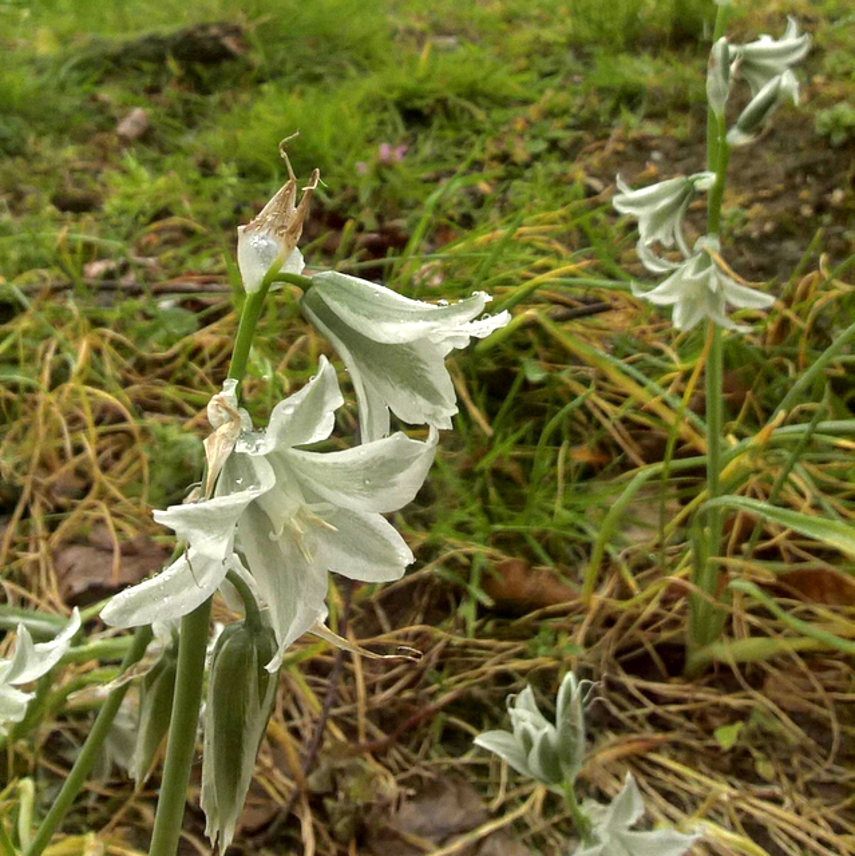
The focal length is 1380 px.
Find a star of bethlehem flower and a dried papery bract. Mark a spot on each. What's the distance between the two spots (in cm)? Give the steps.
Star of bethlehem flower: pixel (289, 518), depth ~ 18.3 cm
Dried papery bract: pixel (274, 233), depth ~ 18.0 cm
Difference across the image ~ 3.7 cm
Depth difference = 18.3 - 18.0 = 0.3 cm
Straight-line distance = sqrt(difference across the image**2 + depth difference**2) = sqrt(3.7**2 + 0.3**2) = 3.7 cm
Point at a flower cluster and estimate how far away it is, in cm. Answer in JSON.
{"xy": [295, 496], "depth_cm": 18.4}
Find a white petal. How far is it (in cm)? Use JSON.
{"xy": [387, 309], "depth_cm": 18.6}
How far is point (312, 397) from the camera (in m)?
0.175
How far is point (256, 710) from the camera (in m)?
0.194
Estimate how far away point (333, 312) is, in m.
0.187
